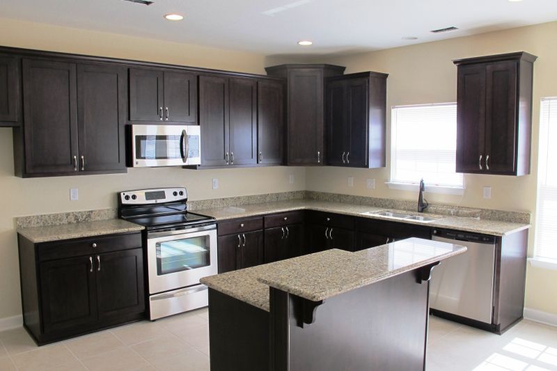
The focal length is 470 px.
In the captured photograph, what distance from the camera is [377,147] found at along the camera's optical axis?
17.2 feet

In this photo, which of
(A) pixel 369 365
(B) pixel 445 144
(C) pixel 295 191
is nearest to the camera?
(A) pixel 369 365

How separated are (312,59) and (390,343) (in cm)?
396

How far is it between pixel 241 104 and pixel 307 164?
107 centimetres

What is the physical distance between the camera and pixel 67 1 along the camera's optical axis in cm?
345

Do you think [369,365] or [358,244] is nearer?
[369,365]

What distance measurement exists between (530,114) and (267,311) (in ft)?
10.7

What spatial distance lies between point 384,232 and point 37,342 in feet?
10.5

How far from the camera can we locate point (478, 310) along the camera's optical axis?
13.3ft

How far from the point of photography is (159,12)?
3.76m

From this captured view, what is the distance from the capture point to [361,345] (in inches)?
100.0

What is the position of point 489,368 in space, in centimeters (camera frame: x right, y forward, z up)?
(151, 340, -131)

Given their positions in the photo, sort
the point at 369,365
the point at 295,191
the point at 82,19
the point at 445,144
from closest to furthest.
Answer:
the point at 369,365, the point at 82,19, the point at 445,144, the point at 295,191

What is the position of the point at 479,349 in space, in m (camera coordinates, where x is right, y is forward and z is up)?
(1.57, 3.72, -1.29)

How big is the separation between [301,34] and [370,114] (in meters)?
1.20

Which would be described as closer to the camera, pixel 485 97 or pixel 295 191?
pixel 485 97

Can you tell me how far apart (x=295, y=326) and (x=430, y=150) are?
11.1 feet

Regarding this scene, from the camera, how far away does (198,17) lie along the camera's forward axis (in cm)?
389

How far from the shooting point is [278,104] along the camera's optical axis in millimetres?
5465

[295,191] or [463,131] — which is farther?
[295,191]

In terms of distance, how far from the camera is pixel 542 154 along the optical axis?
13.8 feet

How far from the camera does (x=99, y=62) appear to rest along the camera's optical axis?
4.10 meters

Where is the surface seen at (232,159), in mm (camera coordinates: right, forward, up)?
(-498, 5109, 277)
